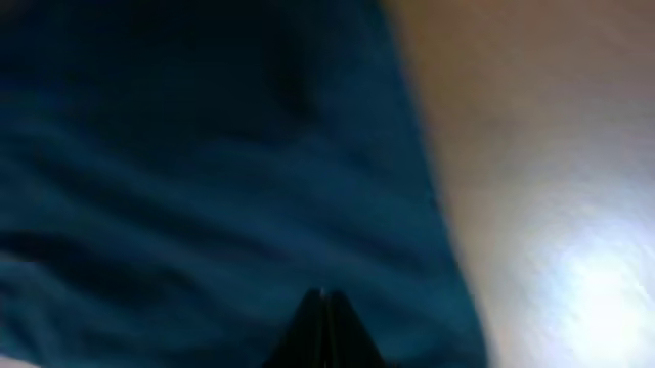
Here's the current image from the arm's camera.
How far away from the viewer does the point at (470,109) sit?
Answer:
Around 6.0 inches.
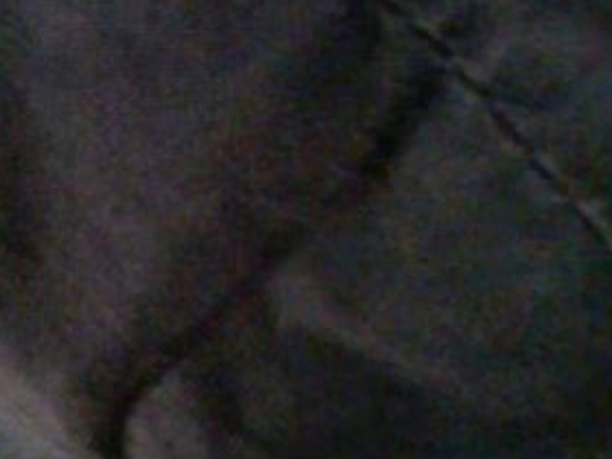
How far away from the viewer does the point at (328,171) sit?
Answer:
Around 2.9 inches.
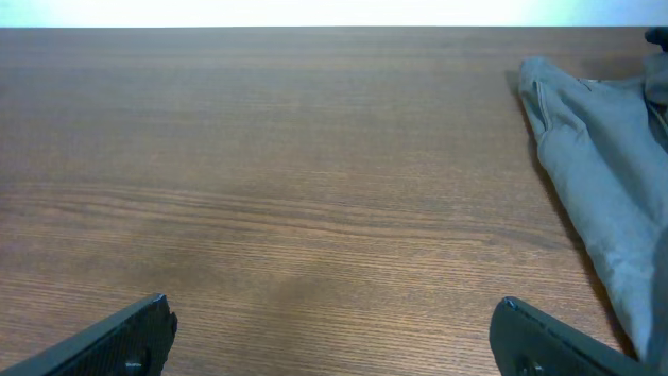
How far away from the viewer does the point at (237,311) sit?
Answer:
Around 9.2 inches.
